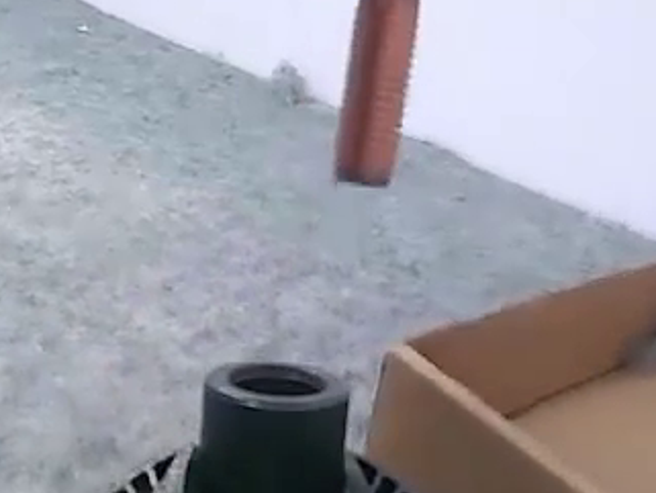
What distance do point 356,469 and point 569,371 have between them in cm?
18.5

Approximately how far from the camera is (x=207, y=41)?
2.015 ft

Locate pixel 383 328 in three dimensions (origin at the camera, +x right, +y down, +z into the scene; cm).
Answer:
(1.9, 2.8, 31.4)

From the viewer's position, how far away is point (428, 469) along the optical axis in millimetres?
209

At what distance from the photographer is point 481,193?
1.527 feet

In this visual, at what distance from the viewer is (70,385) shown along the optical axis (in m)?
0.25

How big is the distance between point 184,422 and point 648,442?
13.9 centimetres

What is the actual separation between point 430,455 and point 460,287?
156mm

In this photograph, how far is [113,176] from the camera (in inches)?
15.40

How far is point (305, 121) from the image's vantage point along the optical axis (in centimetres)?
52.0

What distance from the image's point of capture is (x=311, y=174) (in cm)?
44.1

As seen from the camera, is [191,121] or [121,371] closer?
[121,371]

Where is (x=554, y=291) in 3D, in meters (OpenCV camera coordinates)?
(0.065, 0.013, 0.266)

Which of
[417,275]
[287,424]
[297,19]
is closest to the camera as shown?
[287,424]

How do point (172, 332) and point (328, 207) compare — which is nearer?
point (172, 332)

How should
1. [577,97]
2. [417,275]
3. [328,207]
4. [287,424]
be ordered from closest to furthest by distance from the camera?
1. [287,424]
2. [417,275]
3. [328,207]
4. [577,97]

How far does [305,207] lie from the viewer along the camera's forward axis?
0.40 metres

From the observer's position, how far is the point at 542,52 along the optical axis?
0.47m

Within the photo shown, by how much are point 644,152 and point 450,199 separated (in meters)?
0.10

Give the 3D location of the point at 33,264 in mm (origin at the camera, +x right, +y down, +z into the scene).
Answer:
(-98, 6, 305)

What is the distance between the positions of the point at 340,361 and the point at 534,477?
0.11 meters

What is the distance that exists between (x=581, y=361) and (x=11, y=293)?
18.1cm

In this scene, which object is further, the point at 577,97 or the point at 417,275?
the point at 577,97
